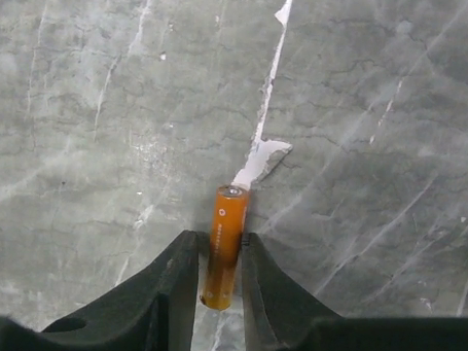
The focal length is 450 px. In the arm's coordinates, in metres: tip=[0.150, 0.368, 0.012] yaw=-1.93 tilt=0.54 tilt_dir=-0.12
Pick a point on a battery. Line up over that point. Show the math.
Battery: pixel (230, 203)
Spot straight below the gripper: (217, 239)
Gap right in the image ≈ 0.005 m
Gap up in the image ≈ 0.015 m
Image right, in the arm's axes = (cos(yaw), sin(yaw)) = (cos(-1.93), sin(-1.93)) = (-0.352, -0.936)
Image up, in the arm's axes = (-sin(yaw), cos(yaw)) = (0.936, -0.352)
Move = gap right · image right + gap up · image up = 0.005 · (-0.352, -0.936) + 0.015 · (0.936, -0.352) = (0.012, -0.010) m
New position = tip + move = (0.150, 0.368) + (0.012, -0.010) = (0.162, 0.358) m
Length of the move = √(0.012² + (-0.010)²) = 0.016 m
Lined up before the move (within 0.02 m)? 0.016 < 0.02, so yes
